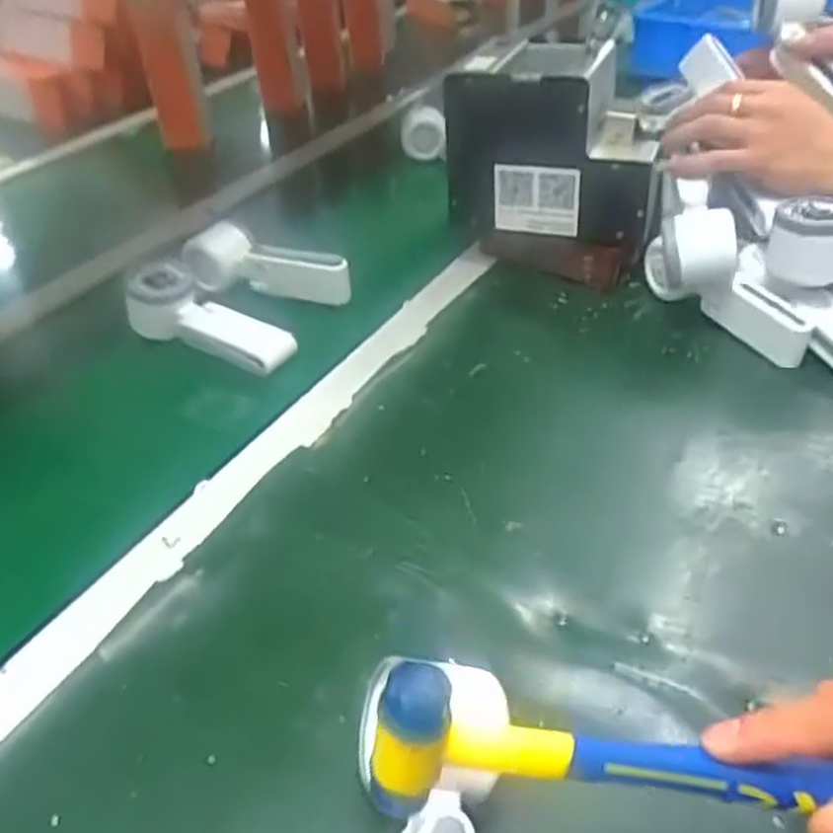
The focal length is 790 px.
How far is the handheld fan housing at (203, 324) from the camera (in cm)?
66.7
